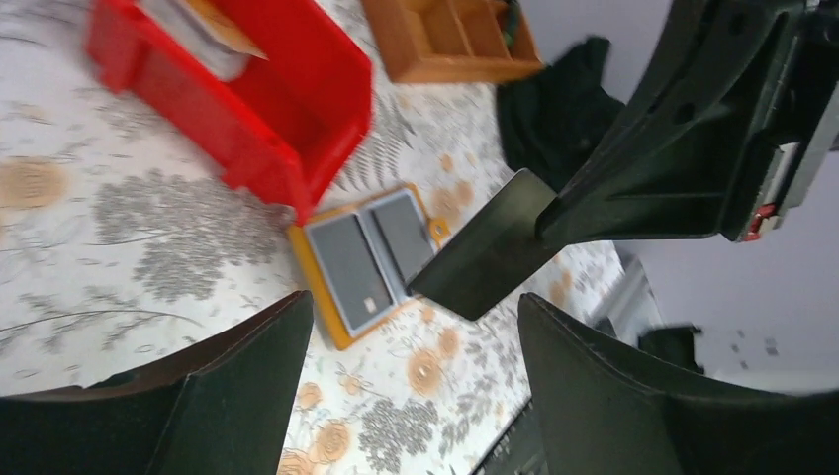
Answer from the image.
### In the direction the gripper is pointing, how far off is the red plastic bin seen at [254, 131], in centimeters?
12.5

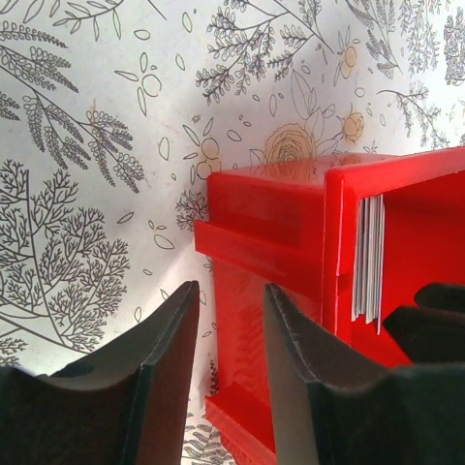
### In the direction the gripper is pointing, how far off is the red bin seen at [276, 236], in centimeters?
1.3

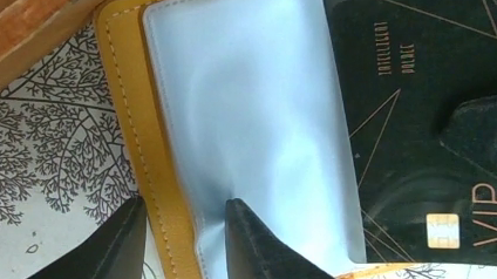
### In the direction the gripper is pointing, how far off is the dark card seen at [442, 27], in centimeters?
2.4

